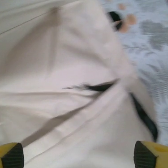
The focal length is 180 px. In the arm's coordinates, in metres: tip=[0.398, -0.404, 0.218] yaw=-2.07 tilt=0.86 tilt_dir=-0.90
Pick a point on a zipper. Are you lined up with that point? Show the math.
Zipper: pixel (92, 87)
Going straight down, the gripper lands at: (34, 146)
Error right in the image ≈ 0.084 m
Error up in the image ≈ 0.086 m
Image right, in the arm's axes = (cos(yaw), sin(yaw)) = (cos(-2.07), sin(-2.07)) = (-0.479, -0.878)
Image up, in the arm's axes = (-sin(yaw), cos(yaw)) = (0.878, -0.479)
Move = error right · image right + error up · image up = 0.084 · (-0.479, -0.878) + 0.086 · (0.878, -0.479) = (0.035, -0.115) m
Goal = tip + move = (0.398, -0.404) + (0.035, -0.115) = (0.433, -0.519) m
Length of the move = √(0.035² + (-0.115)²) = 0.120 m
Lined up (within 0.02 m)? 0.120 ≥ 0.02, so no
